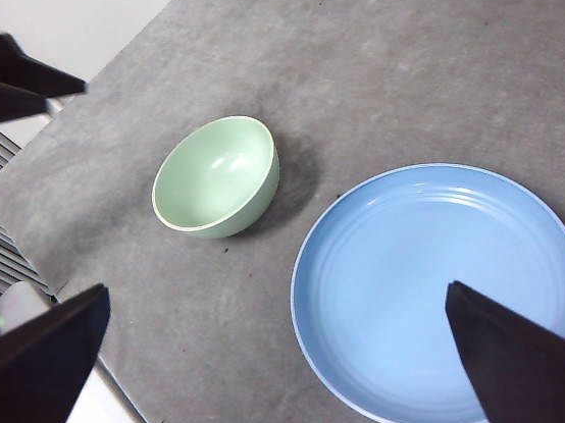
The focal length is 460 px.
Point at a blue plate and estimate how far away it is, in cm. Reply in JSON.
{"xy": [419, 228], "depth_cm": 37.0}
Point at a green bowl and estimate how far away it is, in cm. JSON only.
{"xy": [215, 182], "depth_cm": 51.0}
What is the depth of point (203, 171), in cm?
52.1
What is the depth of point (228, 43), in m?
0.66
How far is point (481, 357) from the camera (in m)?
0.10
